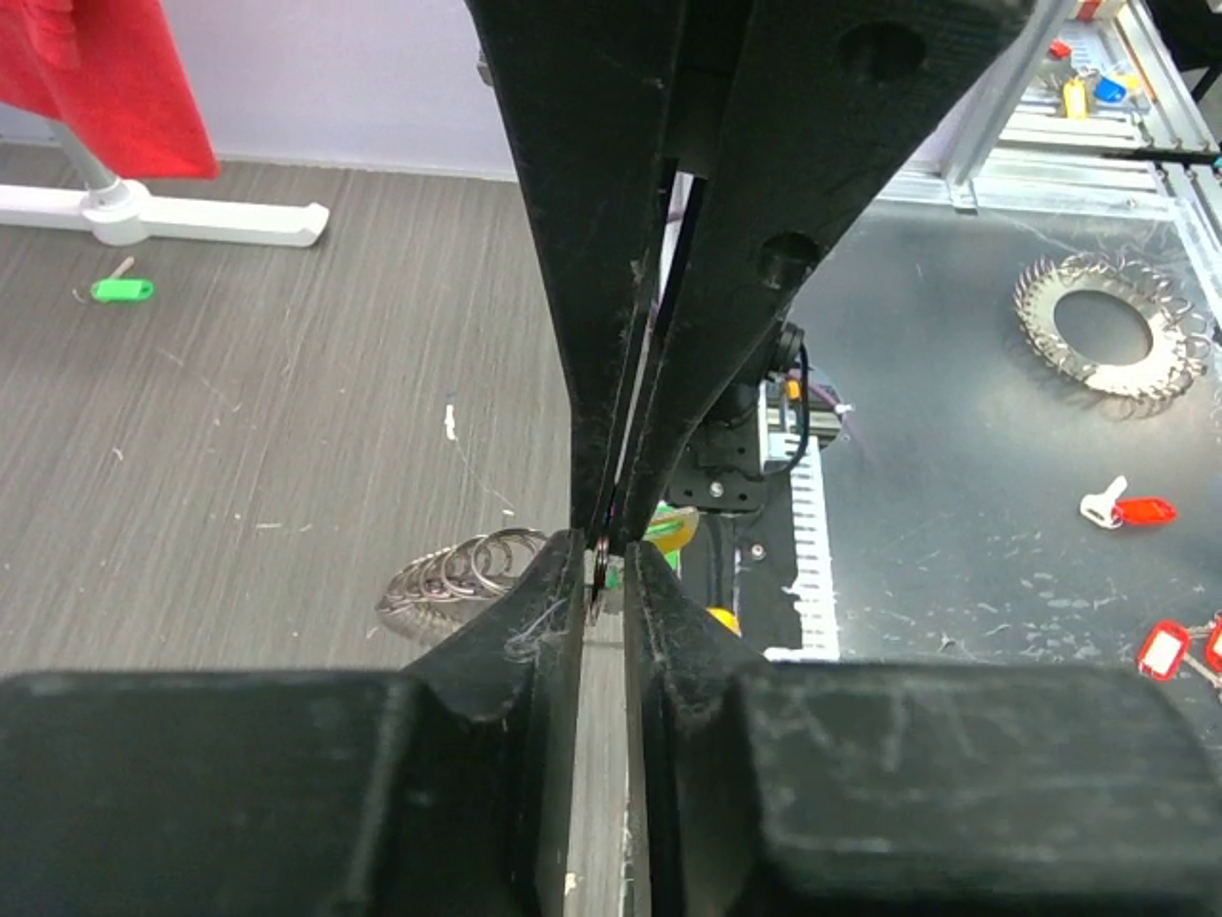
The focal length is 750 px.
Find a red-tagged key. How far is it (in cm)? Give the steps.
Position in the image: (1142, 511)
Opposite edges: (1116, 511), (1175, 511)
Size in the image = 1175 - 1116 = 59 px
Physical size ~ 4.7 cm
Distance = focal length * physical size / size in the image = 750 * 4.7 / 59 = 59.7 cm
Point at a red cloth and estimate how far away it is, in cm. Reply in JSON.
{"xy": [90, 65], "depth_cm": 46.1}
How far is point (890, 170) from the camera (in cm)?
8.0
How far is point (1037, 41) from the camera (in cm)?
62.1
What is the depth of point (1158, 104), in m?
0.831
